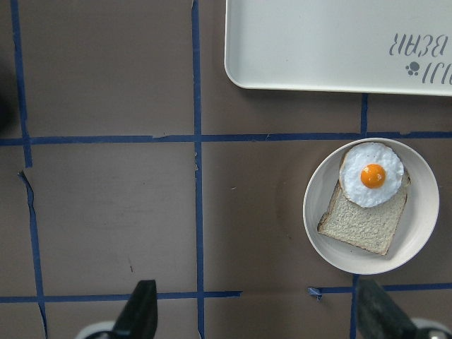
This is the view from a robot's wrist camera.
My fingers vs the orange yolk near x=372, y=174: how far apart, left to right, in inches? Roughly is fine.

7in right

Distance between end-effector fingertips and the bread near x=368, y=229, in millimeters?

Approximately 369mm

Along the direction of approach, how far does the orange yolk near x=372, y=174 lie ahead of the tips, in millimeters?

Approximately 291mm

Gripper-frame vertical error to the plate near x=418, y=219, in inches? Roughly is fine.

2in down

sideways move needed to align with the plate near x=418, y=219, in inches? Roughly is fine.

10in right

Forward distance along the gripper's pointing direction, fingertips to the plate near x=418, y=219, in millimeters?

Approximately 319mm

